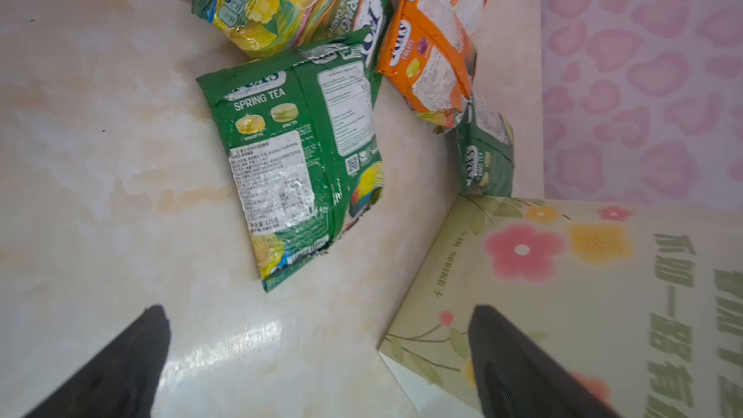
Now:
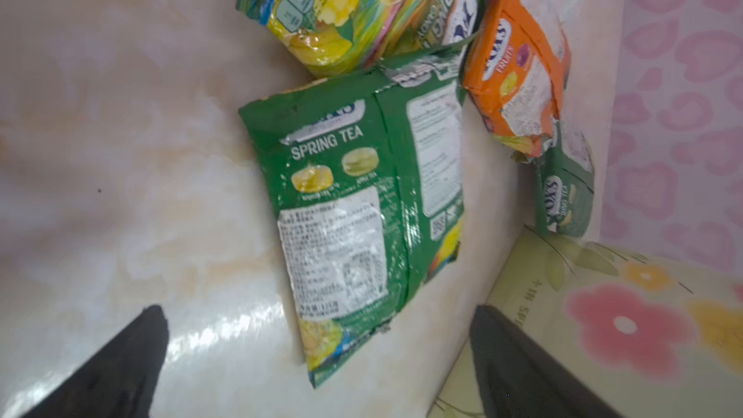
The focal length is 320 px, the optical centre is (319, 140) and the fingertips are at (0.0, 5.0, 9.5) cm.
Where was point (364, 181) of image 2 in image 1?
[288, 126]
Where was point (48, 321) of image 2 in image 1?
[70, 215]
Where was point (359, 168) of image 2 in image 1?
[284, 117]
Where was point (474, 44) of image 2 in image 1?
[382, 39]
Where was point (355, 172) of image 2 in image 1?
[281, 120]
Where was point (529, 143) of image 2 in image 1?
[443, 117]
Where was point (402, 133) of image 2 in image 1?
[314, 94]
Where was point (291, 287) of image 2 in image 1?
[243, 210]
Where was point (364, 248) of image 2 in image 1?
[293, 177]
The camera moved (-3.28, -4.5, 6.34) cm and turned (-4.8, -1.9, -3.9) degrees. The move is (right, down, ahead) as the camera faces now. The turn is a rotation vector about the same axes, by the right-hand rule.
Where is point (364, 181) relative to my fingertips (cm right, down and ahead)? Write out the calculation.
In image 1: (288, 126)
Lens distortion: small
Corrected for the turn = (288, 126) rotated by (4.8, 1.9, 3.9) degrees = (300, 97)
Shift in y = 97 - 181 = -84 px
Pixels from centre = 97 - 140 = -43 px
Depth = (focal length × move down - pixels from centre × move ahead) / shift = (320 × (-4.5) - (-43) × 6.34) / (-84) = (-1440 - (-272.62)) / (-84) = -1167.38 / (-84) = 13.9 cm
Right of the camera = (x - centre x) × depth / focal length = (364 - 319) × 13.9 / 320 = 2.0 cm
Down from the camera = (y - centre y) × depth / focal length = (181 - 140) × 13.9 / 320 = 1.8 cm
From the fingertips = (right, down, depth) - fingertips = (2.0, 1.8, 13.9) - (0.0, 5.0, 9.5) = (2.0, -3.2, 4.4) cm
Would closing now pinch that exact spot? no
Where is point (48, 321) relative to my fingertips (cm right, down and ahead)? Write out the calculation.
In image 1: (70, 215)
Lens distortion: small
Corrected for the turn = (70, 215) rotated by (4.8, 1.9, 3.9) degrees = (86, 170)
Shift in y = 170 - 321 = -151 px
Pixels from centre = 170 - 140 = 30 px
Depth = (focal length × move down - pixels from centre × move ahead) / shift = (320 × (-4.5) - 30 × 6.34) / (-151) = (-1440 - 190.2) / (-151) = -1630.2 / (-151) = 10.8 cm
Right of the camera ≈ -9.1 cm
Down from the camera ≈ 5.7 cm
From the fingertips = (right, down, depth) - fingertips = (-9.1, 5.7, 10.8) - (0.0, 5.0, 9.5) = (-9.1, 0.7, 1.3) cm
Would closing now pinch that exact spot? no
